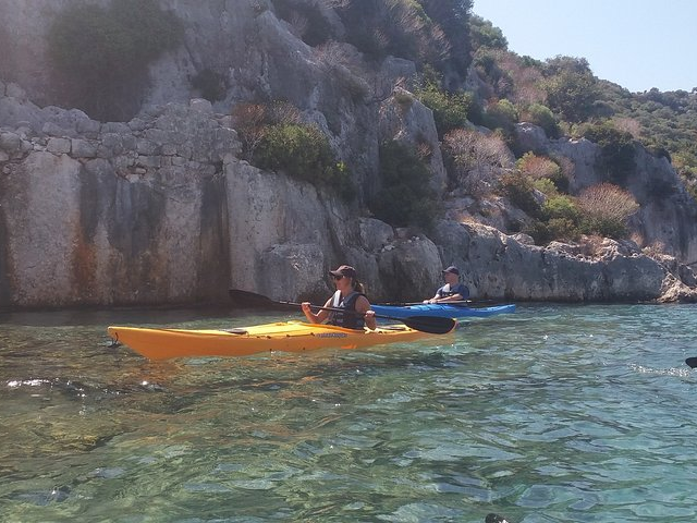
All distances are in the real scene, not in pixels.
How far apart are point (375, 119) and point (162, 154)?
352 inches

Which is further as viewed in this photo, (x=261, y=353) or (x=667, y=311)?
(x=667, y=311)

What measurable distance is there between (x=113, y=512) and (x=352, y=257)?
14.4 metres

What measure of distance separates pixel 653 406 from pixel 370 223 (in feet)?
42.6

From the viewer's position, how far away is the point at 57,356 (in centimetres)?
855

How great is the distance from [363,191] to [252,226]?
19.2 feet

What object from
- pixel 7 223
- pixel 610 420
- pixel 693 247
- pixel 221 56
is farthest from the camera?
pixel 693 247

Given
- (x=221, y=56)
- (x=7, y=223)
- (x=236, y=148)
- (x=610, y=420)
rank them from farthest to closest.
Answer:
(x=221, y=56), (x=236, y=148), (x=7, y=223), (x=610, y=420)

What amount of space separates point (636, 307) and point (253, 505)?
18.1m

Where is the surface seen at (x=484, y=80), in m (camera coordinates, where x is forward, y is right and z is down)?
(46.78, 9.53, -12.75)

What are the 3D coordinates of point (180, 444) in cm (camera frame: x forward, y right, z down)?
(502, -128, 139)

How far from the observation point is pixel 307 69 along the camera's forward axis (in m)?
21.0

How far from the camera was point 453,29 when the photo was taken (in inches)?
1621

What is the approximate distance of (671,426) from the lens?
19.9ft

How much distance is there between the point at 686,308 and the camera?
64.7ft

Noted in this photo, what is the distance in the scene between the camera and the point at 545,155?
37253 mm

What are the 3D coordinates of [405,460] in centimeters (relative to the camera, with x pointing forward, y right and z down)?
(489, 42, 147)

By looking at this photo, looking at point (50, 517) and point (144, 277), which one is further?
point (144, 277)

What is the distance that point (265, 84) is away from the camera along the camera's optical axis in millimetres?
20676

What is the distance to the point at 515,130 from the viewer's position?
37.9 meters

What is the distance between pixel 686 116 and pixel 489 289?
64.3m

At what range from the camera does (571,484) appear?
4543mm

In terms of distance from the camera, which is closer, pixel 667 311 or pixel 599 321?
pixel 599 321
